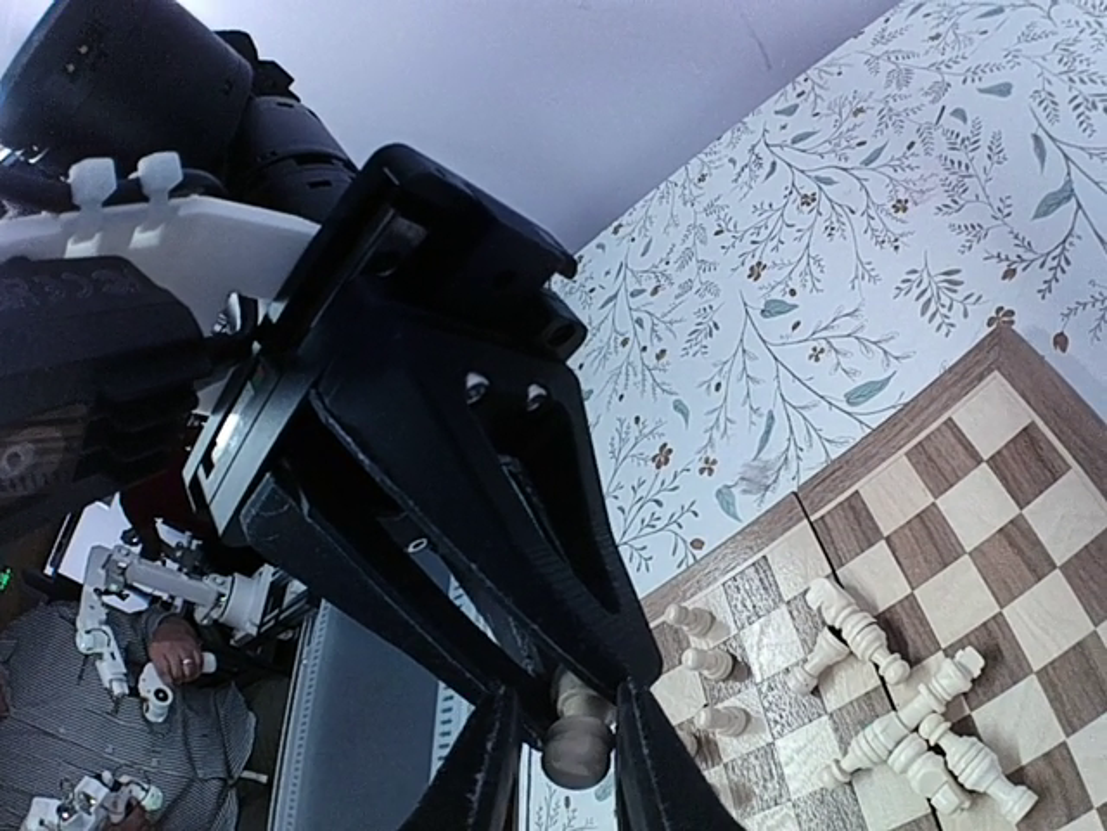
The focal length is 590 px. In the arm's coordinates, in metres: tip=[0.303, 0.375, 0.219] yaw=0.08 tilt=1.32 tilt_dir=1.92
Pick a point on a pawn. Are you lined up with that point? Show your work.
Pawn: pixel (713, 665)
Spot straight below the gripper: (567, 714)
Offset right in the image ≈ -0.074 m (measured in the arm's xy plane; from this camera angle, the point appears right of the landing spot)
Offset up in the image ≈ 0.066 m
Image right, in the arm's axes = (cos(yaw), sin(yaw)) = (cos(0.08), sin(0.08)) = (0.997, 0.080)
Image up, in the arm's axes = (-sin(yaw), cos(yaw)) = (-0.080, 0.997)
Move = offset right · image right + offset up · image up = -0.074 · (0.997, 0.080) + 0.066 · (-0.080, 0.997) = (-0.079, 0.060) m
Target = tip + move = (0.303, 0.375) + (-0.079, 0.060) = (0.224, 0.435) m
Length of the move = √((-0.079)² + 0.060²) = 0.099 m
Lined up (within 0.02 m)? 0.099 ≥ 0.02, so no
